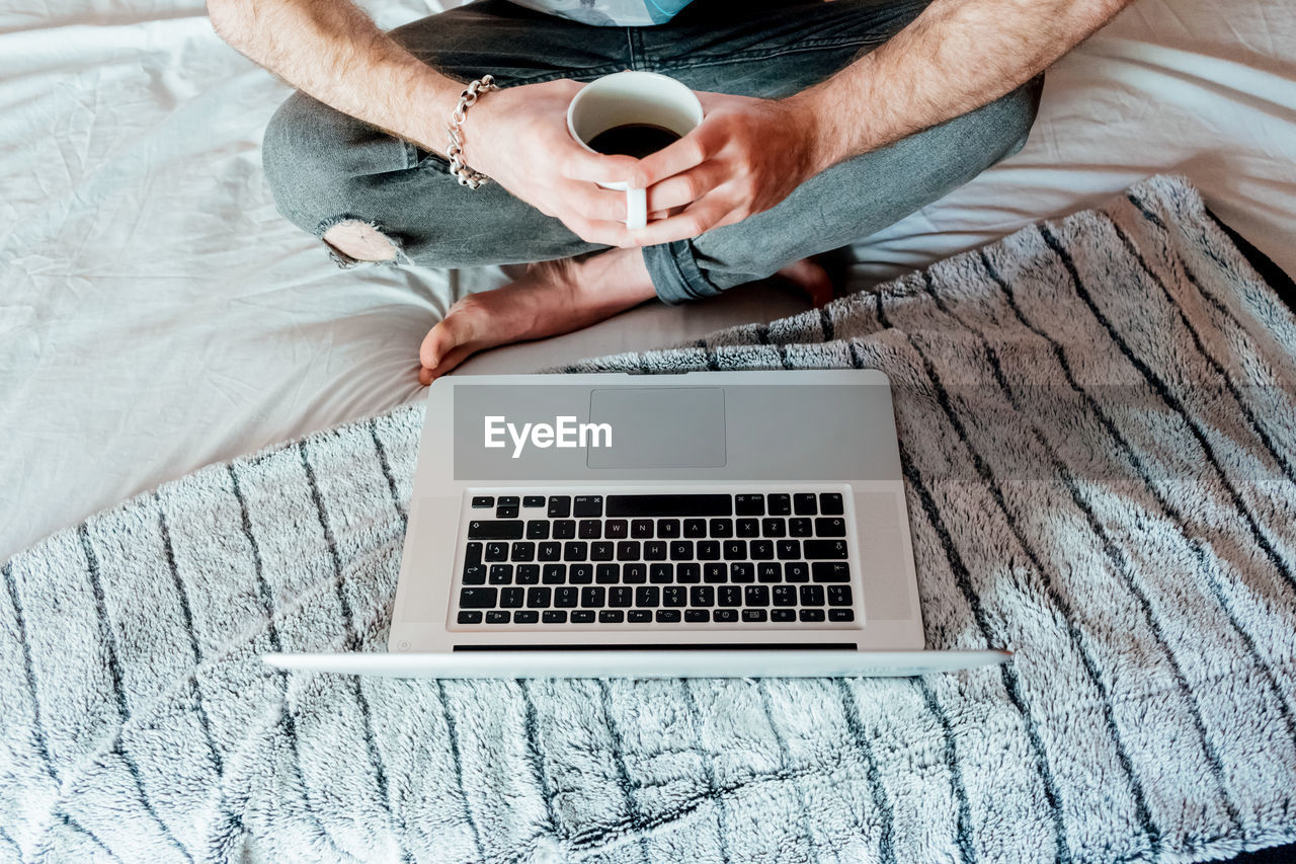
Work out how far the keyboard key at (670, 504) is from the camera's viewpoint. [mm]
638

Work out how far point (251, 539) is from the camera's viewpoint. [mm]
696

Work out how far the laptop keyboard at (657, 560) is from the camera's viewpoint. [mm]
624

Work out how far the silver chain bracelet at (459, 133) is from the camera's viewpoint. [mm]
673

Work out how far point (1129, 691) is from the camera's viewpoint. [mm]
617

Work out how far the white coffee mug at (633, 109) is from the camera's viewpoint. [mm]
580

